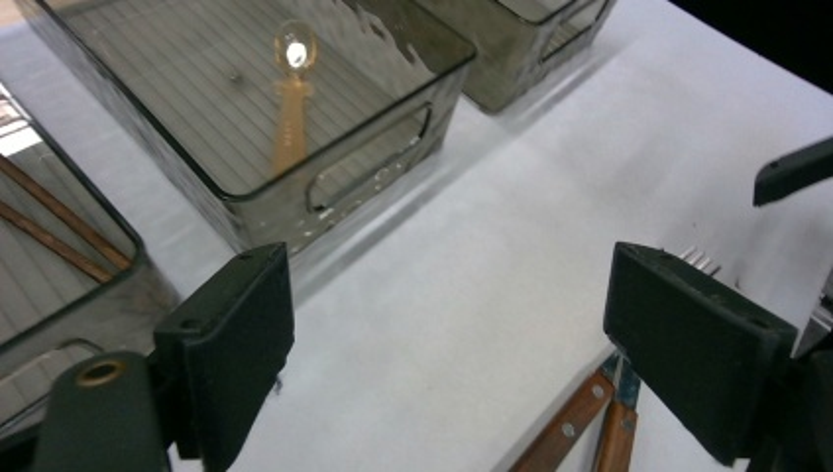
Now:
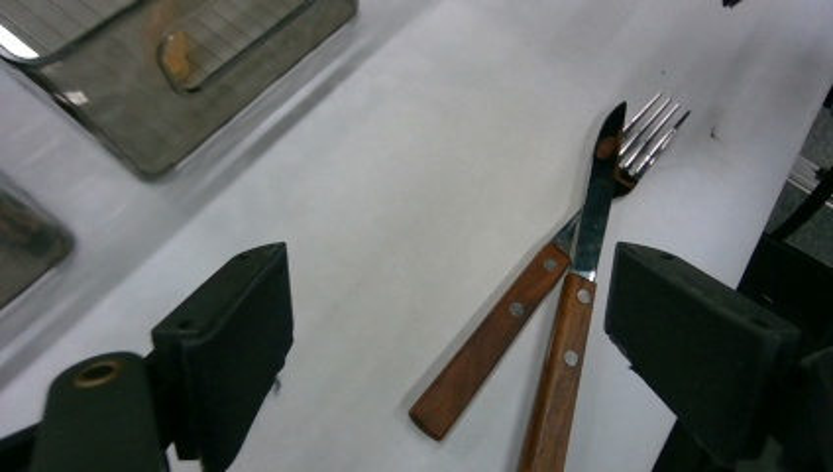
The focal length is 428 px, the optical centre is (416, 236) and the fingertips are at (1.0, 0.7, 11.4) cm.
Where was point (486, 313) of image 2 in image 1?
[539, 430]
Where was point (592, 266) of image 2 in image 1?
[633, 399]
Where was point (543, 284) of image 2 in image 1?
[591, 408]
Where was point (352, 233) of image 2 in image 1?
[427, 340]
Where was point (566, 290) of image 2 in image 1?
[610, 417]
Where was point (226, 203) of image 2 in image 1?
[322, 301]
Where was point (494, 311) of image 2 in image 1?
[548, 429]
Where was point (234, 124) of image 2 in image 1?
[335, 231]
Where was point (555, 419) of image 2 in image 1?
out of view
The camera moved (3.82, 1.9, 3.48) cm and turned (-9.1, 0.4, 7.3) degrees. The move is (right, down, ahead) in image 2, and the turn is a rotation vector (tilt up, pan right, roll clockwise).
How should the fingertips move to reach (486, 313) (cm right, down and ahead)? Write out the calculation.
Same point in image 1: (539, 430)
Lens distortion: small
Without the rotation = (539, 430) rotated by (9.1, -0.4, -7.3) degrees = (548, 337)
Shift in x = 548 - 486 = 62 px
Pixels from centre = 548 - 416 = 132 px
Depth = (focal length * move right - pixels from centre * move ahead) / shift = (428 * 3.82 - 132 * 3.48) / 62 = (1634.96 - 459.36) / 62 = 1175.6 / 62 = 19.0 cm
Right of the camera = (x - centre x) * depth / focal length = (486 - 416) * 19.0 / 428 = 3.1 cm
Down from the camera = (y - centre y) * depth / focal length = (313 - 236) * 19.0 / 428 = 3.4 cm
From the fingertips = (right, down, depth) - fingertips = (3.1, 3.4, 19.0) - (1.0, 0.7, 11.4) = (2.1, 2.7, 7.6) cm
Would closing now pinch that exact spot? no
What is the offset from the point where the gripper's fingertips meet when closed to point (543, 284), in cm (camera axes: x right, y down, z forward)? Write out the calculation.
Same point in image 1: (591, 408)
Lens distortion: small
Without the rotation = (591, 408) rotated by (9.1, -0.4, -7.3) degrees = (595, 311)
Shift in x = 595 - 543 = 52 px
Pixels from centre = 595 - 416 = 179 px
Depth = (focal length * move right - pixels from centre * move ahead) / shift = (428 * 3.82 - 179 * 3.48) / 52 = (1634.96 - 622.92) / 52 = 1012.04 / 52 = 19.5 cm
Right of the camera = (x - centre x) * depth / focal length = (543 - 416) * 19.5 / 428 = 5.8 cm
Down from the camera = (y - centre y) * depth / focal length = (284 - 236) * 19.5 / 428 = 2.2 cm
From the fingertips = (right, down, depth) - fingertips = (5.8, 2.2, 19.5) - (1.0, 0.7, 11.4) = (4.8, 1.5, 8.1) cm
Would closing now pinch that exact spot? no
